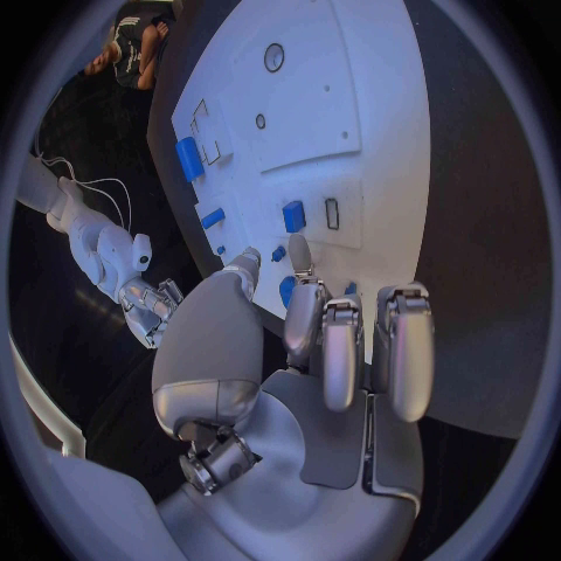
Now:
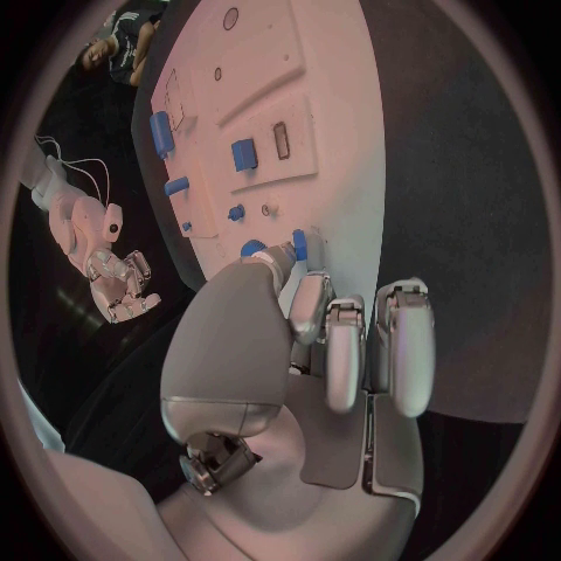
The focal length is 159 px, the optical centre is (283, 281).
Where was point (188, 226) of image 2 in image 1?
[222, 250]
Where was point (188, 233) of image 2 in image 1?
[222, 255]
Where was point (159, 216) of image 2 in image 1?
[182, 225]
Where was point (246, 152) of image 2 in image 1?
[297, 219]
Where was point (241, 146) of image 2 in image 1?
[292, 211]
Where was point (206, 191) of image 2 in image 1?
[244, 226]
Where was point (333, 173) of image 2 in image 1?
[375, 250]
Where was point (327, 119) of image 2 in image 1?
[378, 205]
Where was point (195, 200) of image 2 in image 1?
[231, 231]
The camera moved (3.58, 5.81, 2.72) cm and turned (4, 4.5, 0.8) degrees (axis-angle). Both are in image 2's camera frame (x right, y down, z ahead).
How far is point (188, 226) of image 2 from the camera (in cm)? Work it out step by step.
Match in image 1: (222, 250)
Lens distortion: too large to triangulate
Depth by eye ≈ 26.7 cm
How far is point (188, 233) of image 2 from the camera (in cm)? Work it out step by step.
Match in image 1: (222, 255)
Lens distortion: too large to triangulate
Depth by eye ≈ 29.8 cm
